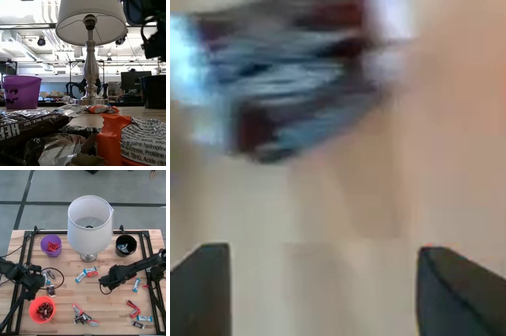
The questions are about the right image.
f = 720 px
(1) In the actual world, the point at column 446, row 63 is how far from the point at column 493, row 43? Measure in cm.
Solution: ~1.7 cm.
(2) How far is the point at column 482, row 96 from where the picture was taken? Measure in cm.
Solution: ~25.0 cm.
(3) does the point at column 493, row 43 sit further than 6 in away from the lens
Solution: Yes.
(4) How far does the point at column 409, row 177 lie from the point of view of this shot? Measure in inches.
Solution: ~9.9 in.
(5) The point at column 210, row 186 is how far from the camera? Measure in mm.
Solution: ~246 mm.
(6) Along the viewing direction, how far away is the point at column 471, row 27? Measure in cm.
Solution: ~24.6 cm.
